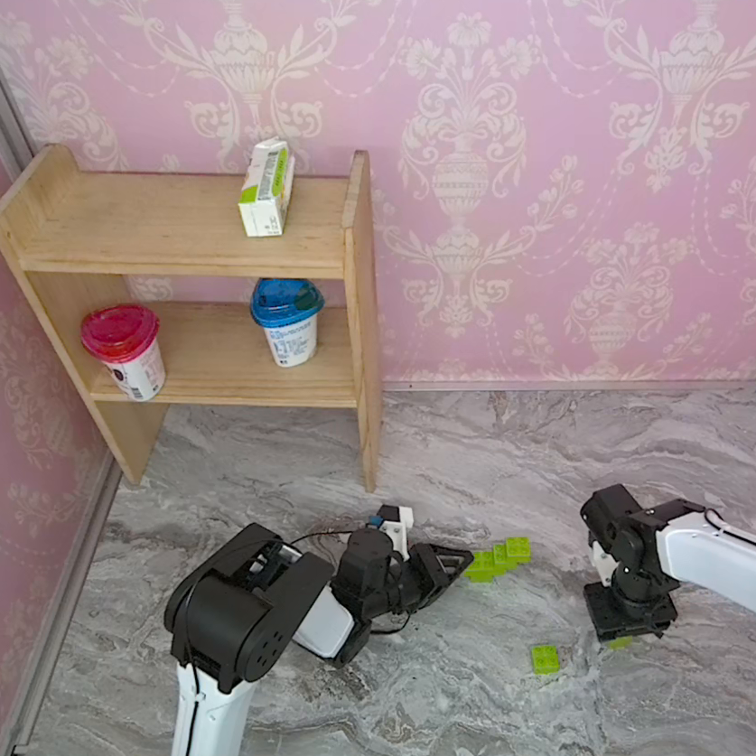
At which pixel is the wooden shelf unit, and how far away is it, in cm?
(149, 292), 110.7 cm
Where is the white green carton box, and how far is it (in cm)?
(265, 198), 76.2 cm
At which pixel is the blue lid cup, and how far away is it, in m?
(287, 308), 0.889 m
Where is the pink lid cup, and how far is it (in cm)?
(126, 338), 83.8 cm
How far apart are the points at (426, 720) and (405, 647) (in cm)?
10.2
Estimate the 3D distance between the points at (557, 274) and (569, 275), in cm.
2.0
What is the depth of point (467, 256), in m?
1.051
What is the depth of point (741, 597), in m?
0.589
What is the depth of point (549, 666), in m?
0.890
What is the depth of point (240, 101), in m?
0.875
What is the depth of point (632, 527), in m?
0.710
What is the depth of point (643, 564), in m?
0.710
